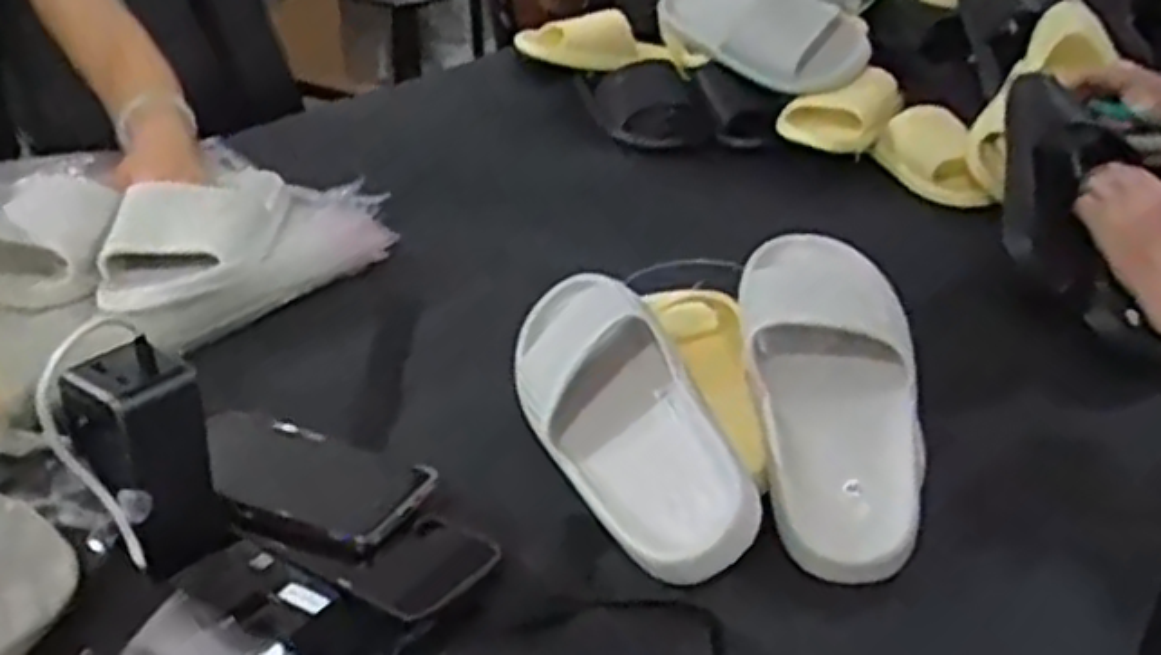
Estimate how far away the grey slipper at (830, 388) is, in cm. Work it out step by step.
Edges: (807, 234), (870, 584)
Real span across the line of sight ≈ 22.1 cm
Apparent span = √((870 − 807)² + (584 − 234)²) = 356 px
Focal length ≈ 1120 px
Depth = focal length × real span ÷ apparent span = 1120 × 22.1 ÷ 356 = 69.5 cm
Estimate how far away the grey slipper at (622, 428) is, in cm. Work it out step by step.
Edges: (546, 292), (721, 572)
Real span across the line of sight ≈ 20.6 cm
Apparent span = √((721 − 546)² + (572 − 292)²) = 330 px
Depth = focal length × real span ÷ apparent span = 1120 × 20.6 ÷ 330 = 69.9 cm
